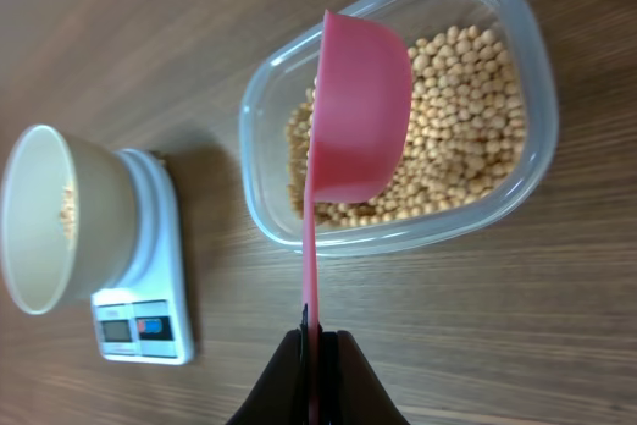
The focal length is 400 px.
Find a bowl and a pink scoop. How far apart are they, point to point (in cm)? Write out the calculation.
Bowl: at (84, 270), depth ≈ 31.8 cm
Pink scoop: at (364, 75), depth ≈ 12.3 cm
Offset in the image plane ≈ 22.4 cm
Depth offset = 31.8 - 12.3 = 19.5 cm
Total distance = √(offset in the image plane² + depth offset²) = √(22.4² + 19.5²) = 29.7 cm
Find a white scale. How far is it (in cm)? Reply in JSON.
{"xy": [138, 308], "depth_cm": 39.2}
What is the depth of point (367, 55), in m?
0.12
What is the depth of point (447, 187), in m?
0.20
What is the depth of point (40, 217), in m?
0.41
